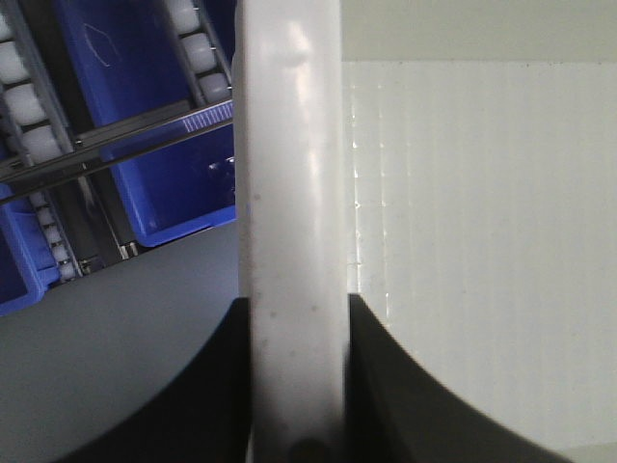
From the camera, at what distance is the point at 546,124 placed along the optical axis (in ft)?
1.04

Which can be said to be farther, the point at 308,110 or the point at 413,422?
the point at 308,110

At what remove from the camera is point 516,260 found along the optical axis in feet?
1.00

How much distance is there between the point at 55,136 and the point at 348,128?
0.858 ft

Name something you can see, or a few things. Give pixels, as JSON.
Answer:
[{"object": "blue crate", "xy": [137, 77]}]

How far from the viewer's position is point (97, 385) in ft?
3.56

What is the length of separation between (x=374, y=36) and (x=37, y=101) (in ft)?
0.97

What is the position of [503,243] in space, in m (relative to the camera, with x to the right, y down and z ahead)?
(0.131, 0.021, 0.302)

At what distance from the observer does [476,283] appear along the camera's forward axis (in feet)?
0.99

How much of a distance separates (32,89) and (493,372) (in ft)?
1.37

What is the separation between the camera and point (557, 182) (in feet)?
1.04

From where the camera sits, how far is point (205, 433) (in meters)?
0.07

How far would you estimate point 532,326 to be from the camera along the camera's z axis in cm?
31.1

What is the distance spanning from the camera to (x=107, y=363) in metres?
1.09

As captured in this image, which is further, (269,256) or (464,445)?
(269,256)

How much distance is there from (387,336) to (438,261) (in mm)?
218

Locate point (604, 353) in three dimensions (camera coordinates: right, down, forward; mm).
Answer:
(215, 100, 333)

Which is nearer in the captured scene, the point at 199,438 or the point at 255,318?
the point at 199,438
